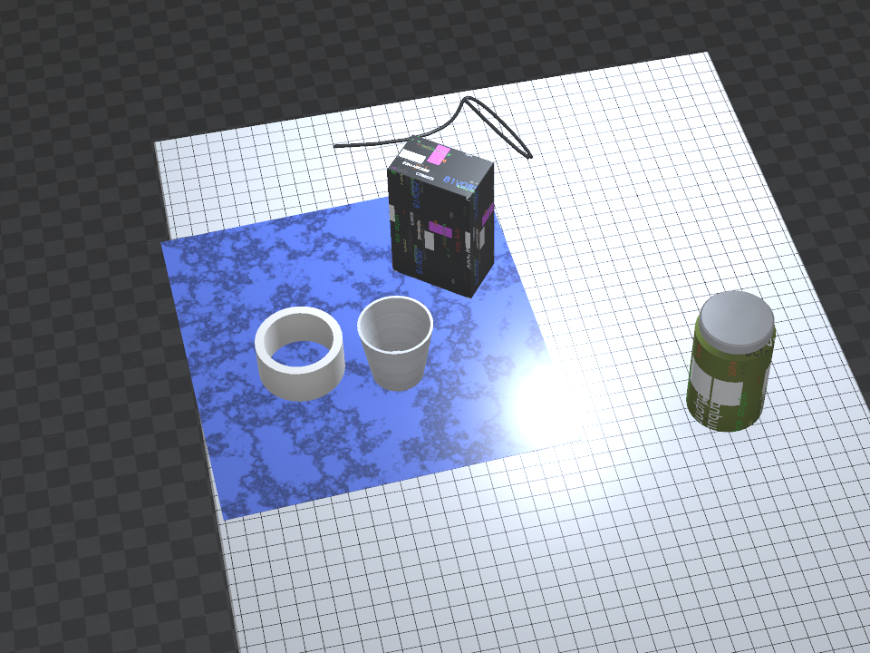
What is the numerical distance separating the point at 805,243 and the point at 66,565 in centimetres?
142.0

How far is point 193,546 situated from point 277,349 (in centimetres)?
102.0

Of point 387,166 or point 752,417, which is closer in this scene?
point 752,417

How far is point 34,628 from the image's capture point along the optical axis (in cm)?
300.2

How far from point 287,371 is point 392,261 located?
8.52 inches

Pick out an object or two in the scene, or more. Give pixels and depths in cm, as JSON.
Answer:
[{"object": "jar", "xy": [730, 361], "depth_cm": 196.6}]

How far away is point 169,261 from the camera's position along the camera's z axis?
2240 millimetres

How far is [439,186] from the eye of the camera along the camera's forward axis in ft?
6.82

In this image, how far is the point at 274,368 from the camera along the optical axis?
2.07m

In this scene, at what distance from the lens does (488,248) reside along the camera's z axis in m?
2.19

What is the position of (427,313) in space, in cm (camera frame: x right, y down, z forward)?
(-0.8, -1.4, 207.6)

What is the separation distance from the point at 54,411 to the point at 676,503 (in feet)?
5.10

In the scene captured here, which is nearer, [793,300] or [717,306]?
[717,306]

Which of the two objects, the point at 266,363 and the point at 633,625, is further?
the point at 266,363

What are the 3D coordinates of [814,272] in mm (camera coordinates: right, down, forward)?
(675, -96, 3436)

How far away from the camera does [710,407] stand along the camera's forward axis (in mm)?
2033

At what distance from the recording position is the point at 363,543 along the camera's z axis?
1.98 m

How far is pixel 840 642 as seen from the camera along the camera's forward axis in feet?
6.22
